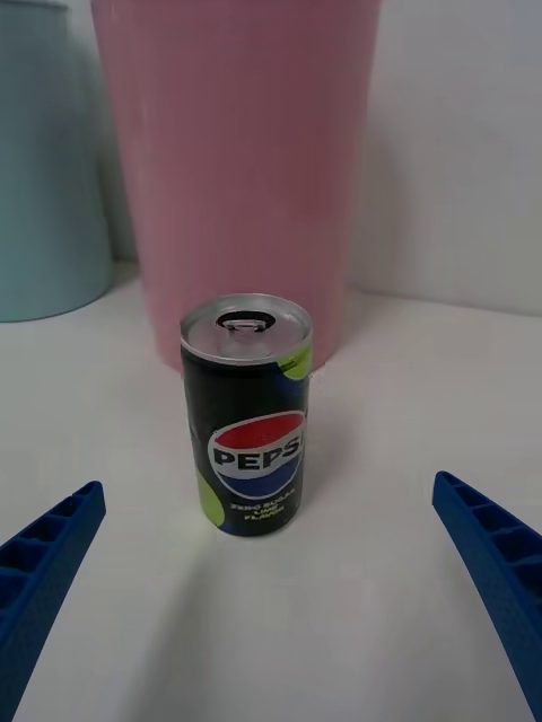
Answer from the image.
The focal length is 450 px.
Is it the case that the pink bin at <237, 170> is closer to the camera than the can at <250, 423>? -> nope
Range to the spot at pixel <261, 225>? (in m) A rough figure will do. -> ~0.25 metres
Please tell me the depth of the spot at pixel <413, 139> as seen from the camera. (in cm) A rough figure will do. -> ~35 centimetres
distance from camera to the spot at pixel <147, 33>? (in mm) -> ~200 millimetres
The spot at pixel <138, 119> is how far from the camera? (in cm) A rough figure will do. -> ~23 centimetres
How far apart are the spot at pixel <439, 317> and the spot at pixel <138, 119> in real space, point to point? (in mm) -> ~288 millimetres
